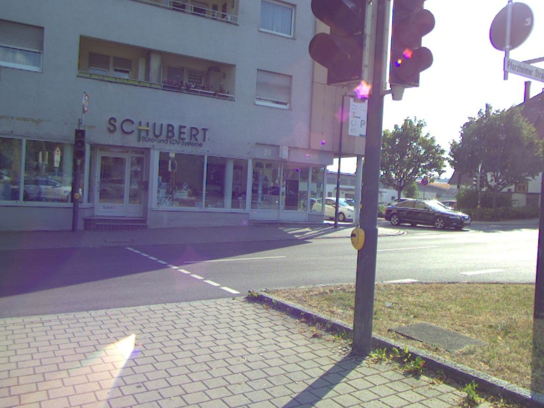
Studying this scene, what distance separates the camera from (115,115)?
50.2ft

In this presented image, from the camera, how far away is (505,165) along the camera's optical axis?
36.8 m

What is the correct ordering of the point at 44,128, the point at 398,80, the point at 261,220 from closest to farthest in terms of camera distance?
the point at 398,80 < the point at 44,128 < the point at 261,220

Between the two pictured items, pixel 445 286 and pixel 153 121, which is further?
pixel 153 121

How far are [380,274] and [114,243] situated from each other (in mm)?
7442

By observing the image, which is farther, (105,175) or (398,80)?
(105,175)

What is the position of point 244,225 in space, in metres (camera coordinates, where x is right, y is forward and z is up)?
(-1.05, 17.22, -0.77)

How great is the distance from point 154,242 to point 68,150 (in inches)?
189

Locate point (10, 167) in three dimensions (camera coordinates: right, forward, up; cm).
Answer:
(-808, 1408, 110)

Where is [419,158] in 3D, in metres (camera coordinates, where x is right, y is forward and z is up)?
(11.01, 34.21, 3.29)

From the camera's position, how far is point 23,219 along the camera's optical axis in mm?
14245

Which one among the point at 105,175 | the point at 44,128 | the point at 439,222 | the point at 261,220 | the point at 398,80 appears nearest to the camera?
the point at 398,80

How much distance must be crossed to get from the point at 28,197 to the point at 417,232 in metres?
14.3

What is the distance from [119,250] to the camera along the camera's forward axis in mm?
11155

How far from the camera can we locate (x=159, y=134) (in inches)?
631

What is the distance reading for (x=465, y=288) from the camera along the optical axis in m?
6.91

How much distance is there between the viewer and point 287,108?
1845cm

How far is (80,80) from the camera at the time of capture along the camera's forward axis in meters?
14.7

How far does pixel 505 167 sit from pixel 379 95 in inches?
1464

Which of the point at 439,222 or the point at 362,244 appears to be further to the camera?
the point at 439,222

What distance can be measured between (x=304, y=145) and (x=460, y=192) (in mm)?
24775

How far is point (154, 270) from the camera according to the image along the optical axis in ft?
28.2

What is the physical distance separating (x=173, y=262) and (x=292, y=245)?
4.49 m
